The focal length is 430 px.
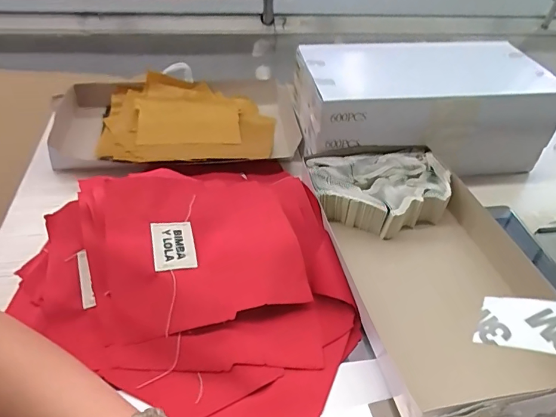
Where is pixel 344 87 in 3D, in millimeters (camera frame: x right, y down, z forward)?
(81, -148, 531)

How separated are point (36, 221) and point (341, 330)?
35.1 cm

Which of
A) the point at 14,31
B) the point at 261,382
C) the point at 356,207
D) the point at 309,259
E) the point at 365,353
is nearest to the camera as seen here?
the point at 261,382

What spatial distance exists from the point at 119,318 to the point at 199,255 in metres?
0.081

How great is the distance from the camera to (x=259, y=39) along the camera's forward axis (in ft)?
3.493

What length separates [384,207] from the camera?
17.61 inches

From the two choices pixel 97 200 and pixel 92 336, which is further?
pixel 97 200

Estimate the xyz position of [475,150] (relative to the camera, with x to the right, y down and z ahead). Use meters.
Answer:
(0.249, -0.073, 0.545)

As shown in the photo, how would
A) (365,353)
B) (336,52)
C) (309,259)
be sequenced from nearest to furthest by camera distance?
(365,353), (309,259), (336,52)

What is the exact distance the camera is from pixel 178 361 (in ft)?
1.088

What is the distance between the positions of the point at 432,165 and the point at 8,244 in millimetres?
480

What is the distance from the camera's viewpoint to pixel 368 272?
0.406 metres

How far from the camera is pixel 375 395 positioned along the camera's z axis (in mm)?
331

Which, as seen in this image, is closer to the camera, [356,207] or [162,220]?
[162,220]

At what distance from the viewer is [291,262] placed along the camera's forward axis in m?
0.388

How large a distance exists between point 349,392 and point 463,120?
34.3 centimetres

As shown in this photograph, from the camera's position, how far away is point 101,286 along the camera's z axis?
35.5 centimetres

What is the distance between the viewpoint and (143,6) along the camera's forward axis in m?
0.985

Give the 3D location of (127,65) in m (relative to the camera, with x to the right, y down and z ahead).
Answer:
(-0.326, -0.309, 0.941)

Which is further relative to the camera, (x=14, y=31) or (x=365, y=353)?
(x=14, y=31)

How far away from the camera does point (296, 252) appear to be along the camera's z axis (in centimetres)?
40.0

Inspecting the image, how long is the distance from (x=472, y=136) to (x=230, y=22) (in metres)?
0.718

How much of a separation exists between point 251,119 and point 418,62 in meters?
0.242
